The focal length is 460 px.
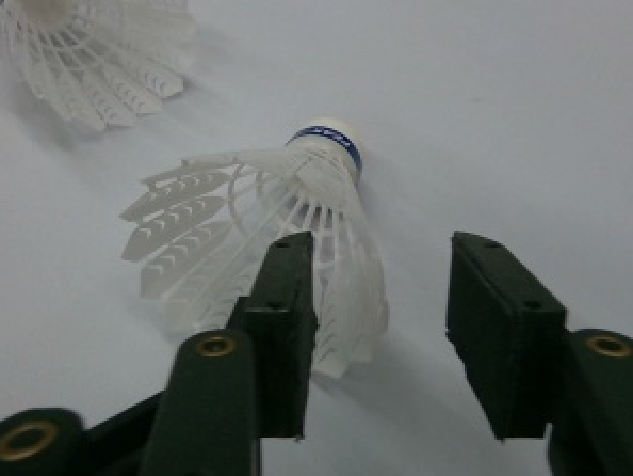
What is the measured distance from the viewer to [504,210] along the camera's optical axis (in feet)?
0.516

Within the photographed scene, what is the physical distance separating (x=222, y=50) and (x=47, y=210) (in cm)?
10.1

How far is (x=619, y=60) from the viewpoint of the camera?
0.209 m

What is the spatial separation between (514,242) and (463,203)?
2.2 centimetres

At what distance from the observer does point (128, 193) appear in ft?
0.521

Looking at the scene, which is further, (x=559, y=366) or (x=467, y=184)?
(x=467, y=184)

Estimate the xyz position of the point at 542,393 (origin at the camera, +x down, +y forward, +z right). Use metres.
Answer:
(0.025, 0.071, 0.036)

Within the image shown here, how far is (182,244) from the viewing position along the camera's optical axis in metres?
0.119

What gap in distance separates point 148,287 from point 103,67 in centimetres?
11.7

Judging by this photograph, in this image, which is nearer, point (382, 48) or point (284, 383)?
point (284, 383)

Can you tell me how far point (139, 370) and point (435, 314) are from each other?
0.272 feet

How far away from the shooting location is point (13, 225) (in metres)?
0.150

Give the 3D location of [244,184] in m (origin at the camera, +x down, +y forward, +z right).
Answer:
(-0.015, 0.133, -0.020)

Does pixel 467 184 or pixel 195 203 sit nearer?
pixel 195 203

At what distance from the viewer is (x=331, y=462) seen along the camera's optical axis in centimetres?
11.1

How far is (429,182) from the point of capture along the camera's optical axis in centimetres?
16.4

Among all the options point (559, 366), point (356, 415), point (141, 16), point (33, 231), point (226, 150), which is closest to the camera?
point (559, 366)

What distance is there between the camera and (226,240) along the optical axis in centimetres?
12.0

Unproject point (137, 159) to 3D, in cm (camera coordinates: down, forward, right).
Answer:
(-2.8, 16.8, -6.3)

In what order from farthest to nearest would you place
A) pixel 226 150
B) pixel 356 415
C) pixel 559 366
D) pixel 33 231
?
pixel 226 150
pixel 33 231
pixel 356 415
pixel 559 366

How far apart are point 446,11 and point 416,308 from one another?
0.549 feet

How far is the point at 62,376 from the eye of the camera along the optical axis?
0.403ft

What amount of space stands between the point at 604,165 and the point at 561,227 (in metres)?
0.040
